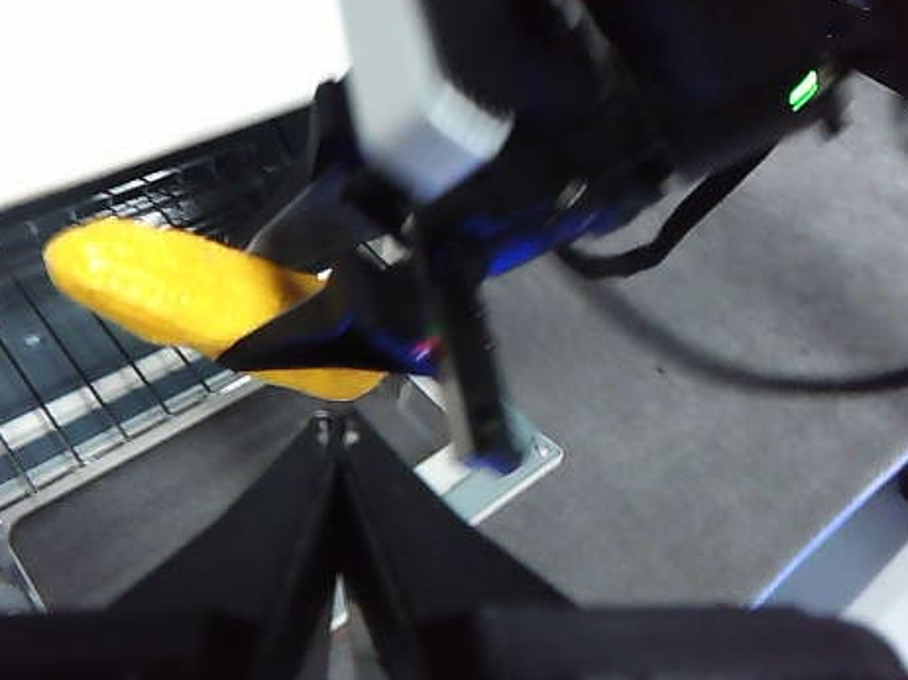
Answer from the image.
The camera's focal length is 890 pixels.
<question>To get my fingers lined up with the corn near 156,282, which way and how far do I move sideways? No need to be exact.</question>
<answer>0.06 meters to the left</answer>
<question>What's the along-axis gap between the gripper tips and the corn near 156,282? No need to be exact.</question>
<answer>~0.14 meters</answer>
